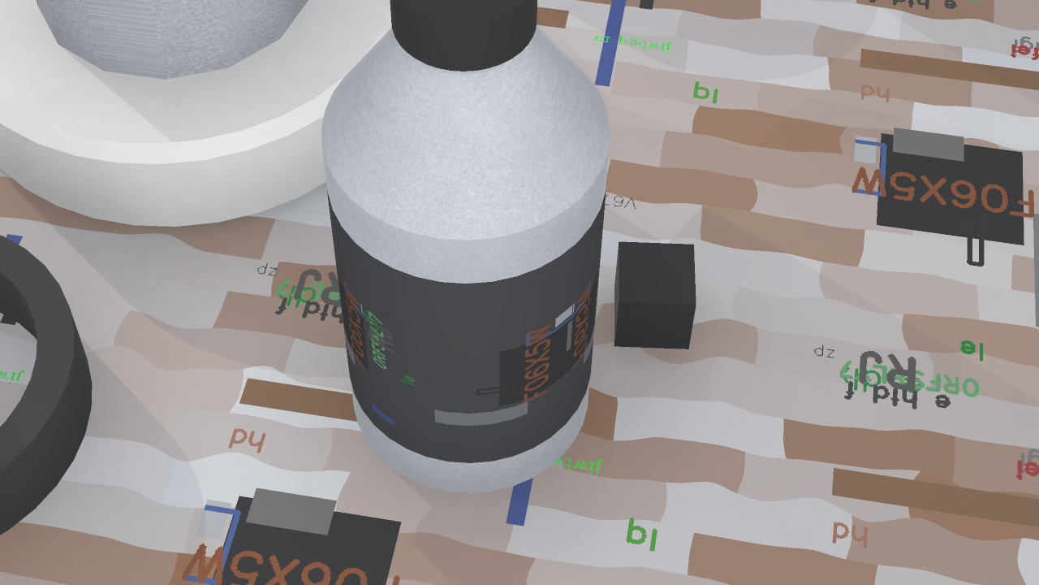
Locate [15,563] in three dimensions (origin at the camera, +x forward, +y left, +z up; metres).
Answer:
(0.412, 0.127, -0.068)

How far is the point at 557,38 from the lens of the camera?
52.9cm

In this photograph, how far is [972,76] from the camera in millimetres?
521

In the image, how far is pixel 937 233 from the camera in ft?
1.580

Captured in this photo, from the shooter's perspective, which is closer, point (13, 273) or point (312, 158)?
point (13, 273)

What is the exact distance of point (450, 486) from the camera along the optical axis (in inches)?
16.71

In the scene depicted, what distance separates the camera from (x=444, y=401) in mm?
393

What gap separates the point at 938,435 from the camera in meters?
0.439

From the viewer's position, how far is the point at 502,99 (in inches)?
13.20

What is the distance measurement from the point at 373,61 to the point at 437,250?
0.042 m

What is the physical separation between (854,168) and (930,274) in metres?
0.044

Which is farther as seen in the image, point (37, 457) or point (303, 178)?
point (303, 178)

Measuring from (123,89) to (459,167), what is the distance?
0.164 metres

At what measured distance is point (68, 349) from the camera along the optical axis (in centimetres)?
42.3

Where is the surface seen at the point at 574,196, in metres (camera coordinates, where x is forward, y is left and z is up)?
(0.350, -0.012, 0.021)

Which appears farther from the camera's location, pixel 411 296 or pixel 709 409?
pixel 709 409
